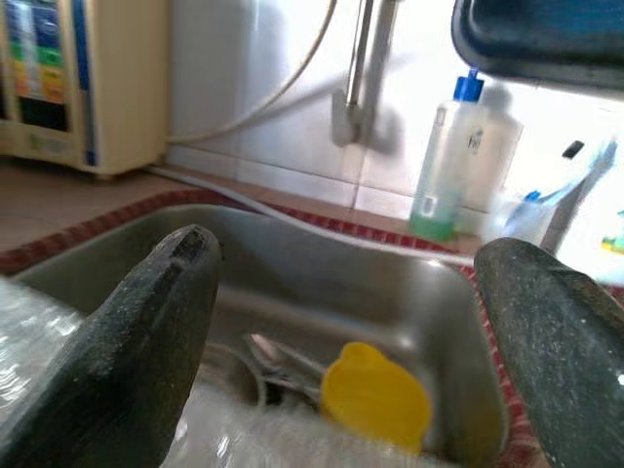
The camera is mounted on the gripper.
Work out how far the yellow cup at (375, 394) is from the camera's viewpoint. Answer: 405 millimetres.
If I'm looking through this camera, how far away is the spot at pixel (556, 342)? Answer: 70 millimetres.
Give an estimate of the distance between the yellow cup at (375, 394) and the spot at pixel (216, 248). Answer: 366 millimetres.
